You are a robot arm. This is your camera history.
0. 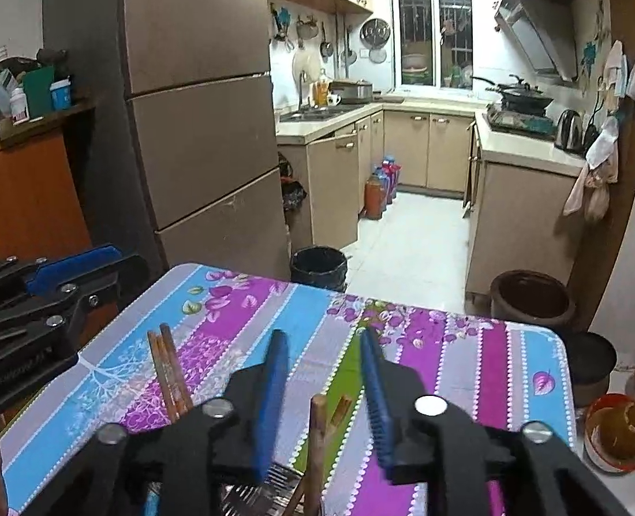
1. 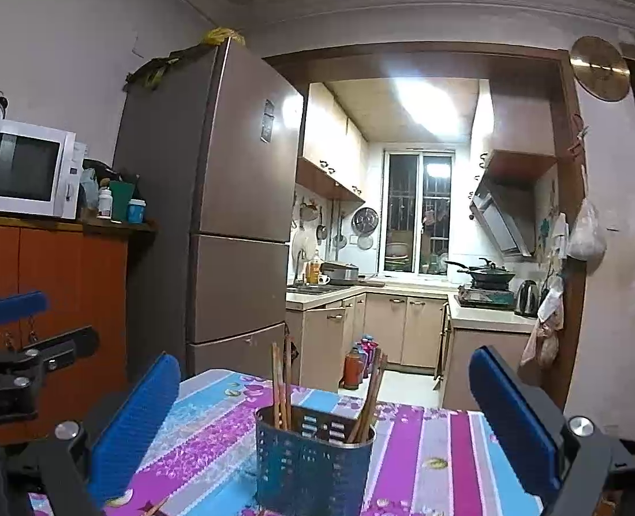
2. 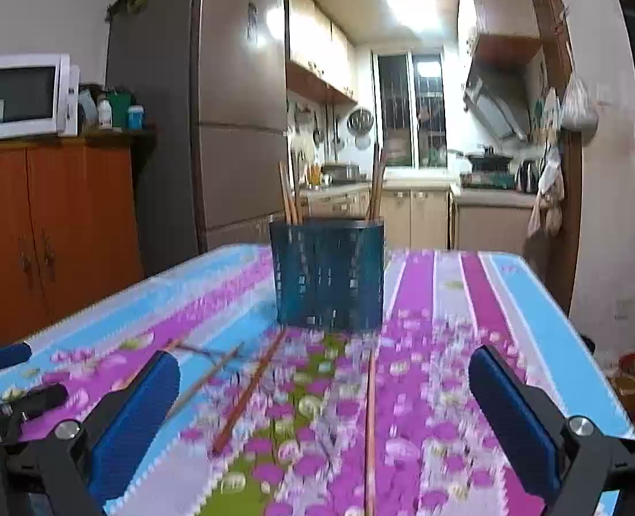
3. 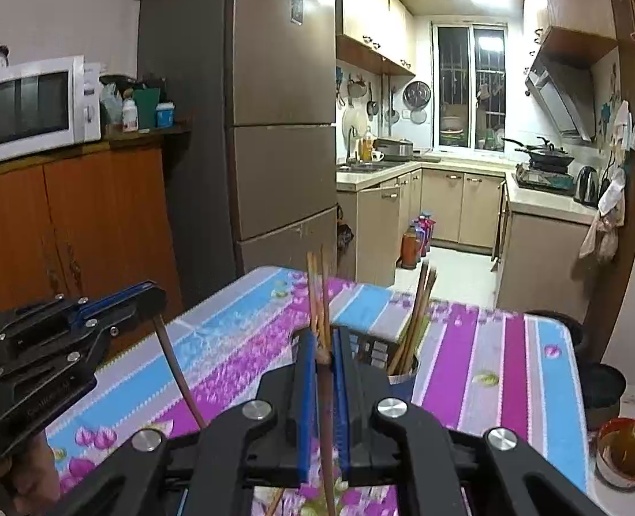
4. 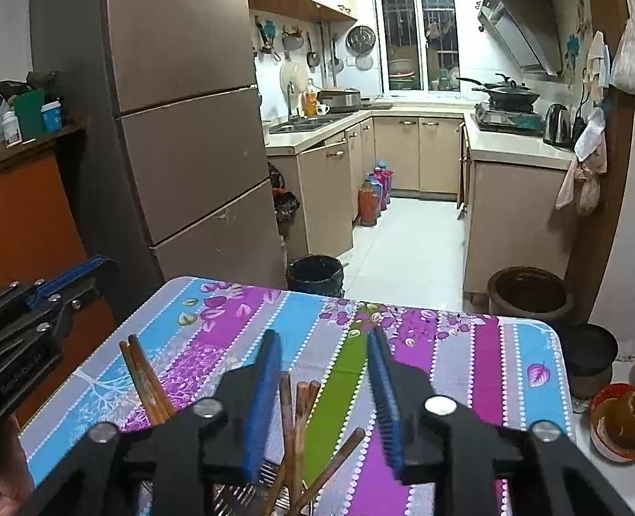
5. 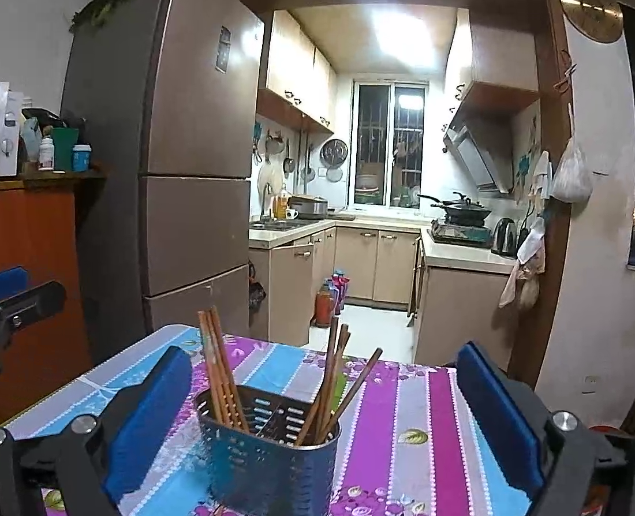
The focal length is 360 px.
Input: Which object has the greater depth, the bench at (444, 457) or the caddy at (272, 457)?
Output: The bench, by depth.
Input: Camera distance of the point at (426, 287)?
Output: Close to 1651 mm.
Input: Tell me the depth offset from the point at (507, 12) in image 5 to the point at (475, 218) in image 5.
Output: The point at (475, 218) in image 5 sits 837 mm further back.
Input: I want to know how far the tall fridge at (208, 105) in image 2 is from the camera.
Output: Approximately 1039 mm.
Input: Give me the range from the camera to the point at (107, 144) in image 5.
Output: I'd estimate 928 mm.
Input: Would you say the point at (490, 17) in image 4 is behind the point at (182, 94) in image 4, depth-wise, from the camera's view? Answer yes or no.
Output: yes
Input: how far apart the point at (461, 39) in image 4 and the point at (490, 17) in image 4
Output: Around 811 mm, point to point.
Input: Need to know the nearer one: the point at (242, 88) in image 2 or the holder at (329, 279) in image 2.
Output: The holder at (329, 279) in image 2, I think.
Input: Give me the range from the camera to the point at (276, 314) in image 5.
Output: Estimated at 1993 mm.
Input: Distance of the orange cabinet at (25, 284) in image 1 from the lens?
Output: Approximately 707 mm.
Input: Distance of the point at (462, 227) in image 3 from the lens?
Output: The camera is 3031 mm from the point at (462, 227) in image 3.
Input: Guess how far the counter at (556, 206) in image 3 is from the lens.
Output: Around 1422 mm.
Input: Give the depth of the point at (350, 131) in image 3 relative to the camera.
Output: I'd say 2827 mm.
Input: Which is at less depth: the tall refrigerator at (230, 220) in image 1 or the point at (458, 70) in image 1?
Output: Should be the tall refrigerator at (230, 220) in image 1.
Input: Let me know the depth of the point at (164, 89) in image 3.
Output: Its depth is about 1010 mm.
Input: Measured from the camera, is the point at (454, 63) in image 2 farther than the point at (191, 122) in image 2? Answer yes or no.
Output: yes
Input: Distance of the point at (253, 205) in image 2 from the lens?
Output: 1314 mm.
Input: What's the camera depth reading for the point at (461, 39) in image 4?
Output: Approximately 2587 mm.
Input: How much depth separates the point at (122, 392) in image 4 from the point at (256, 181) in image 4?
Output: The point at (256, 181) in image 4 is farther by 733 mm.
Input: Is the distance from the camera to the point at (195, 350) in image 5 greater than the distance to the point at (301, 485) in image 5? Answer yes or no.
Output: yes
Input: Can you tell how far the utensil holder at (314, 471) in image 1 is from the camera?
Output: 356 mm, roughly.
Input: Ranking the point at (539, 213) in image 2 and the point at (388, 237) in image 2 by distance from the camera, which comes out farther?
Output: the point at (388, 237) in image 2
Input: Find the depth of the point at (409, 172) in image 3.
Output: It's roughly 2719 mm from the lens.
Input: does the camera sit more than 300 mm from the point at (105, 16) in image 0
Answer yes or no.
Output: yes
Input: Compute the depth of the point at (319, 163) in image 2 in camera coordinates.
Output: Its depth is about 3455 mm.
